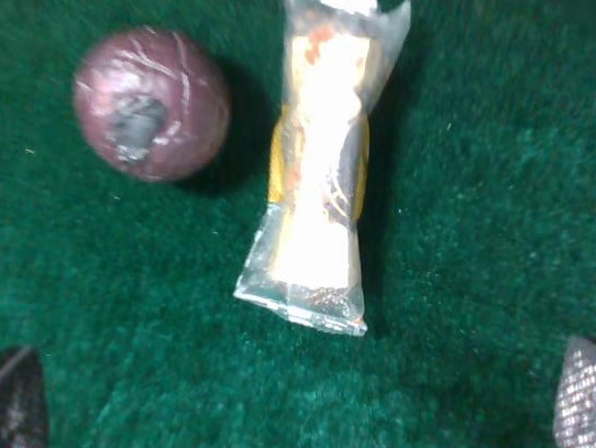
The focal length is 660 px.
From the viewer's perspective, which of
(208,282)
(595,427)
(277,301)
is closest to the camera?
(595,427)

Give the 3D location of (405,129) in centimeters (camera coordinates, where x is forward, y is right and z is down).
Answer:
(27.5, 4.4, -3.9)

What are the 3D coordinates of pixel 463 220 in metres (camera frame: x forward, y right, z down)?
(0.277, 0.068, -0.001)

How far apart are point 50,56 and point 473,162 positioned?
0.185 metres

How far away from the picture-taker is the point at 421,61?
27.2cm

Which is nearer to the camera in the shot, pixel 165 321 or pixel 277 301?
pixel 277 301

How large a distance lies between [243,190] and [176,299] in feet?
0.186

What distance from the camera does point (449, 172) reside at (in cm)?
27.6

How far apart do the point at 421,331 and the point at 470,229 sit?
0.156ft

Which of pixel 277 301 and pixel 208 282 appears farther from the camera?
pixel 208 282

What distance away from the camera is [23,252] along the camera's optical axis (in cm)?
29.3

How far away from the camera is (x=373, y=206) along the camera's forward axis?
279mm

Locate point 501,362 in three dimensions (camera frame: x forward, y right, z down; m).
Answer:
(0.282, 0.085, 0.058)

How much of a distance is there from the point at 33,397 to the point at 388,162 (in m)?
0.199

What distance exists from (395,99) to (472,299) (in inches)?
3.51

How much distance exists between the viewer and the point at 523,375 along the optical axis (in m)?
0.281

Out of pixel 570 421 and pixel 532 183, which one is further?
pixel 532 183

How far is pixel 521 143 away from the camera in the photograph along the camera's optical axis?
272 mm

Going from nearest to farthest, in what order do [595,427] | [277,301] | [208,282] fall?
[595,427] → [277,301] → [208,282]

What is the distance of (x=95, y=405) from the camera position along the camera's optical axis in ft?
0.980

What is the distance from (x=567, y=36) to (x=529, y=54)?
16 millimetres

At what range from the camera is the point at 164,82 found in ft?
0.755

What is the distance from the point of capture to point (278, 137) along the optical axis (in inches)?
10.31
